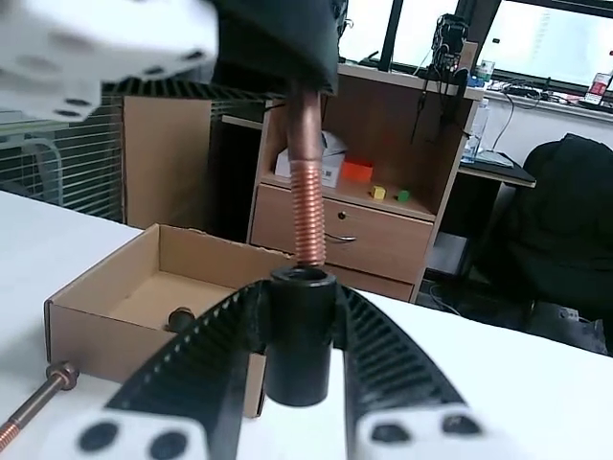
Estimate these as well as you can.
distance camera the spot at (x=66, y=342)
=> I'd estimate 28.4cm.
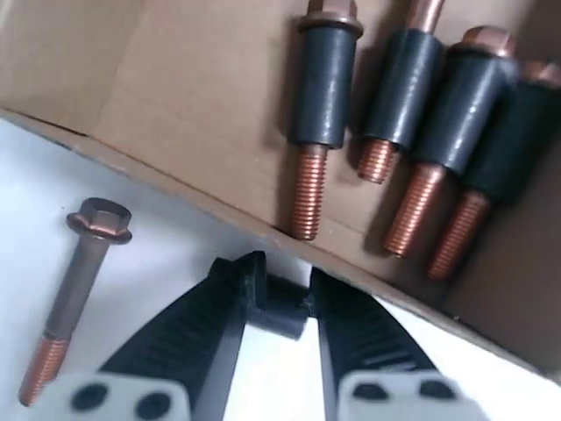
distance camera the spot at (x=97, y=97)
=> I'd estimate 12.4cm.
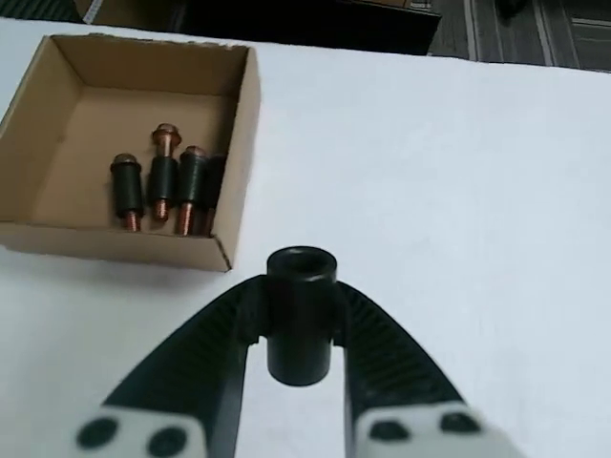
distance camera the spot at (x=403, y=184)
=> I'd estimate 31.3cm.
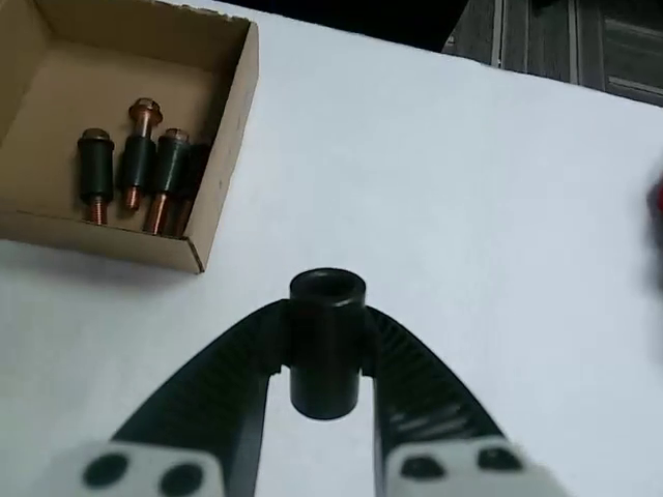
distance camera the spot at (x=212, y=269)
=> I'd estimate 28.3cm.
